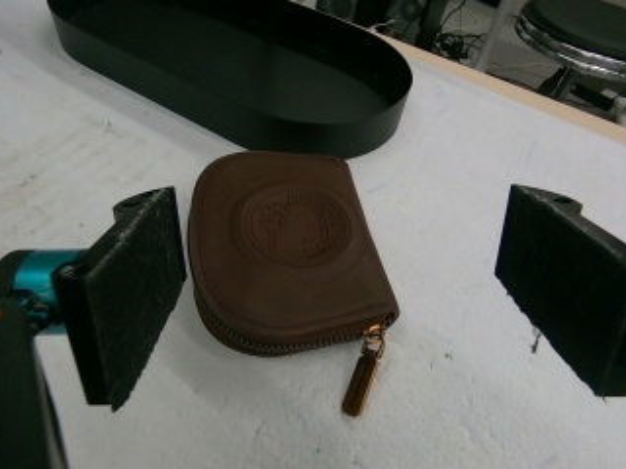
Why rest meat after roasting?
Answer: Resting lets the juices settle, so less runs out when the meat is cut.
Does the brown coin pouch at pixel (288, 255) fall at a range of less than 0.44 meters from the camera?
Answer: Yes.
Tell me how much more distant the spot at pixel (390, 124) is than the spot at pixel (0, 335). Round it.
Answer: 0.22 meters.
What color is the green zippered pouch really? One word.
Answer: Brown
How far off is the spot at pixel (368, 182) from whoever took this picture? Round it.
Answer: 0.26 meters.
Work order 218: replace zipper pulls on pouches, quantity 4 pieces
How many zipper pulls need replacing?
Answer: 4 pieces
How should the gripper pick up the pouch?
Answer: Close the jaws gently on its opposite sides, keeping clear of the dangling zipper pull.
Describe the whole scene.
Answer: A brown zippered pouch with an embossed round emblem lies on a white surface between two black gripper jaws. Behind it is a black tray with rounded ends. A round stool and some cables are visible in the background.
Camera-to-spot at pixel (521, 440) range? Round it.
Answer: 0.17 meters.
